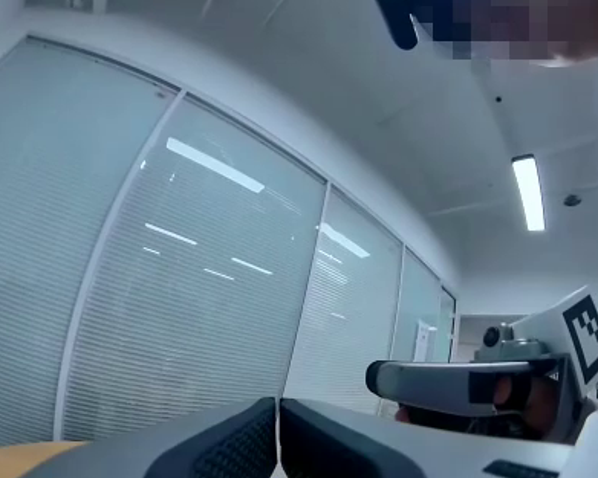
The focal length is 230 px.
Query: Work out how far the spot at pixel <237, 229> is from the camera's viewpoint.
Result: The spot at pixel <237, 229> sits about 4.0 ft away.
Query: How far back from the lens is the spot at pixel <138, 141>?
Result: Approximately 3.2 ft.
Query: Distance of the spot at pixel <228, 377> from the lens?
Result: Roughly 3.2 ft from the viewpoint.
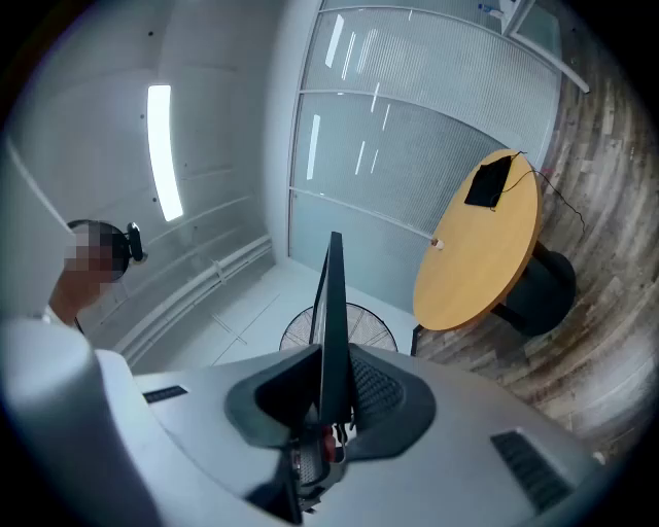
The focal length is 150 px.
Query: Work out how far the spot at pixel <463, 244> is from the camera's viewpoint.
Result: The spot at pixel <463, 244> sits about 2.0 ft away.
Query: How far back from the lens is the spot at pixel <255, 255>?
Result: Approximately 7.4 ft.
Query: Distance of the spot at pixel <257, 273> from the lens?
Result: Roughly 8.1 ft from the viewpoint.
